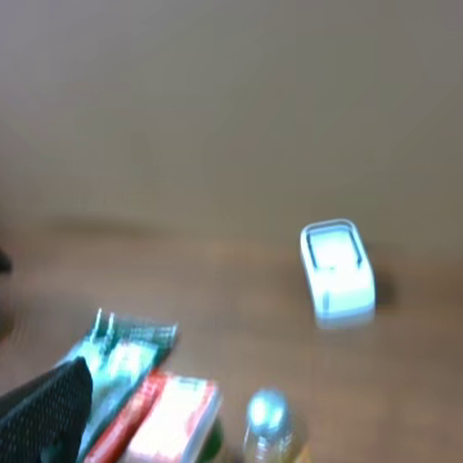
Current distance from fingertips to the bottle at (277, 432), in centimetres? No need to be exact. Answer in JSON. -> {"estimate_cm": 23}
